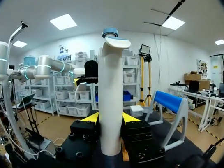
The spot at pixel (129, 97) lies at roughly 2.04 metres from the camera.
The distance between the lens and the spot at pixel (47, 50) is 2.53 metres.
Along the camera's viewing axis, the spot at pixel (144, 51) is 1.79 metres out.
